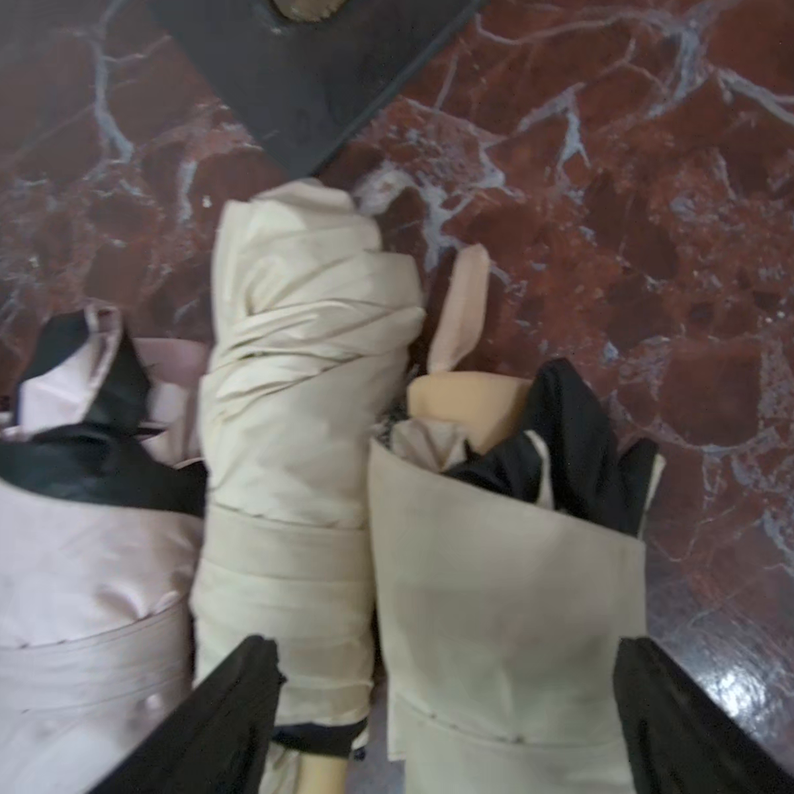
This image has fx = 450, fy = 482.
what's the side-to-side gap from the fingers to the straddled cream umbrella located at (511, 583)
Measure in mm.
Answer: Right: 15 millimeters
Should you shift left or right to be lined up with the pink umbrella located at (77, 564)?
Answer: Left
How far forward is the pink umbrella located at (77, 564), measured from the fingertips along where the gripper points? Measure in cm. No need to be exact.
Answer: 4 centimeters
